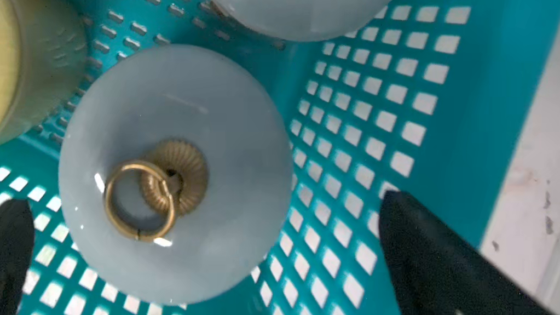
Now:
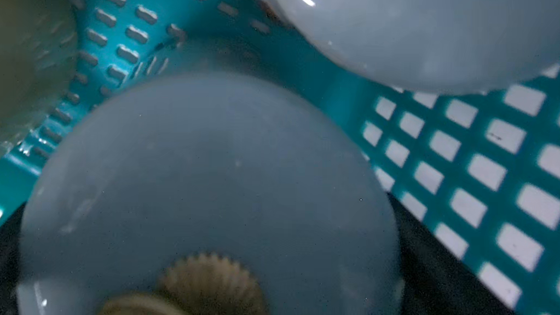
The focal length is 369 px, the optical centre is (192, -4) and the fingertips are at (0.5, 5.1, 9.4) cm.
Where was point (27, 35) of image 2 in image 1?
[49, 38]
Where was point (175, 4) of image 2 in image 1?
[160, 21]
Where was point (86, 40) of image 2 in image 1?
[93, 49]
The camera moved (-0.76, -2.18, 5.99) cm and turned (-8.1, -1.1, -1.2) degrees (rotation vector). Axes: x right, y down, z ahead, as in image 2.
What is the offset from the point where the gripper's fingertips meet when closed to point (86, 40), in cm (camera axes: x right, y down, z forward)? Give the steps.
Same point in image 1: (93, 49)
Lens distortion: small
With the camera's turn undone = (93, 49) rotated by (8.1, 1.1, 1.2) degrees = (101, -6)
Parallax in y = -6 - 40 = -46 px
Pixels from centre = -6 - (-4) = -2 px
Depth = (focal length * move down - pixels from centre * move ahead) / parallax = (369 * (-2.18) - (-2) * 5.99) / (-46) = (-804.42 - (-11.98)) / (-46) = -792.44 / (-46) = 17.2 cm
Right of the camera: about -5.0 cm
Down from the camera: about 1.9 cm
From the fingertips = (right, down, depth) - fingertips = (-5.0, 1.9, 17.2) - (0.5, 5.1, 9.4) = (-5.5, -3.2, 7.8) cm
Between the fingers? no
